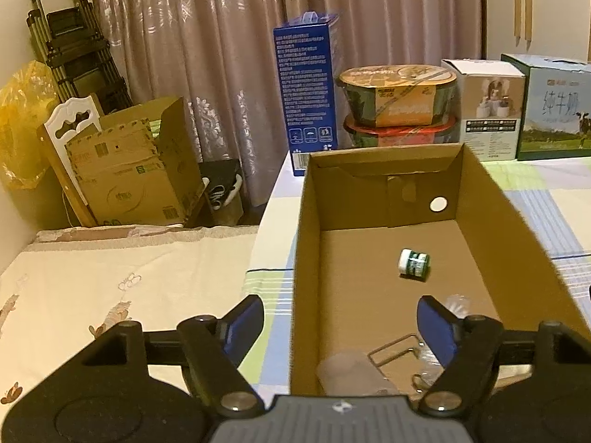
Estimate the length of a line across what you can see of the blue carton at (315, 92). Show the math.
Physical size: about 10.1 cm
Opposite edges: (280, 95), (340, 91)
Size in the image = sqrt((340 - 280)^2 + (95 - 91)^2) = 60 px
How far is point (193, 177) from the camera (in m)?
1.23
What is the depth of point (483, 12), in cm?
126.0
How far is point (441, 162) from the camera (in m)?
0.45
